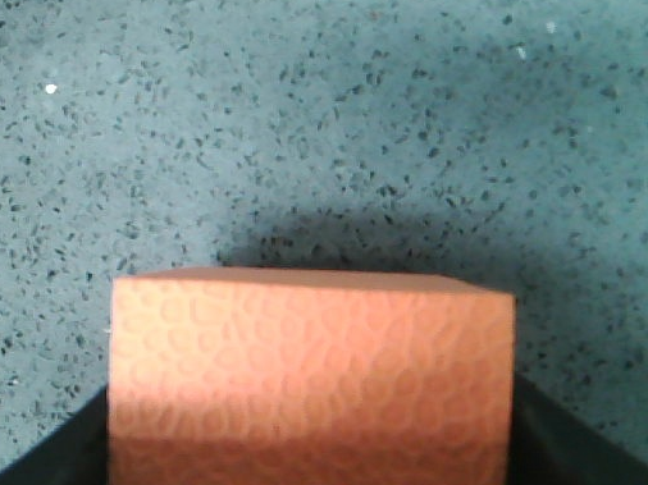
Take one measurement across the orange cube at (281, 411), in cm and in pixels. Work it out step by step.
True size ≈ 5.8 cm
Endpoints: (109, 411), (510, 411)
Apparent size = 510 - 109 = 401 px
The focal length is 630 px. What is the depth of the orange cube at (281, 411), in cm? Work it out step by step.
Distance = focal length × true size / apparent size = 630 × 5.8 / 401 = 9.1 cm
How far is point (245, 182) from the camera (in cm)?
16.4
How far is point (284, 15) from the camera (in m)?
0.168
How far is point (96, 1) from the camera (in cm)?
17.5
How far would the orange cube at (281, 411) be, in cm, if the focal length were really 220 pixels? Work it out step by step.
Distance = focal length × true size / apparent size = 220 × 5.8 / 401 = 3.2 cm
